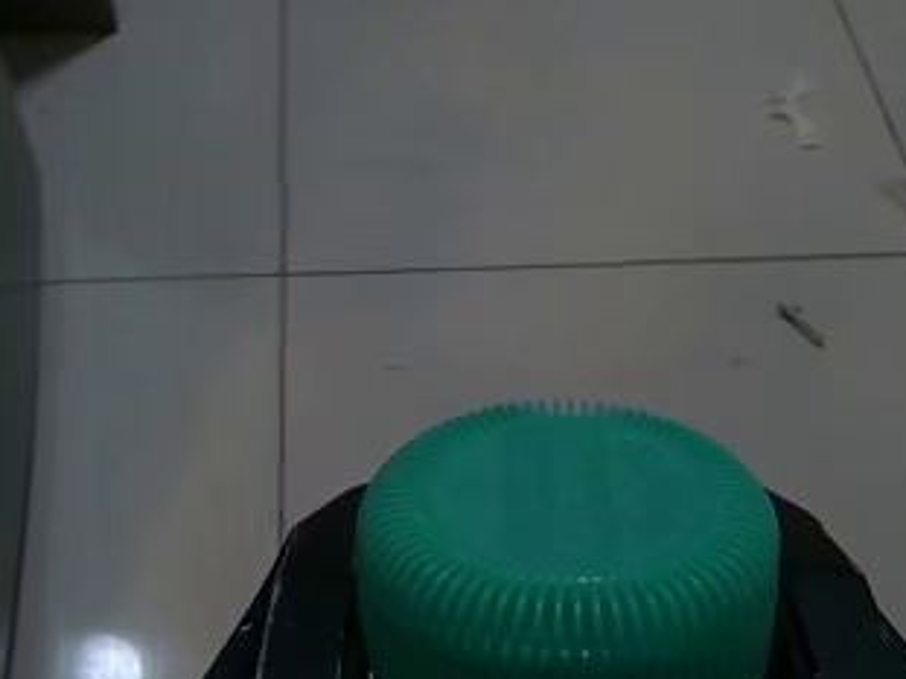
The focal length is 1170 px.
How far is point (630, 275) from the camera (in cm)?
87.8
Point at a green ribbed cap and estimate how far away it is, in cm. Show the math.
Pixel: (569, 563)
Edges: (359, 604), (773, 604)
Apparent size = 773 - 359 = 414 px
Actual size ≈ 2.4 cm
Depth = focal length · actual size / apparent size = 1170 · 2.4 / 414 = 6.8 cm
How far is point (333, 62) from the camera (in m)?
0.987
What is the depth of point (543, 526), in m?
0.068
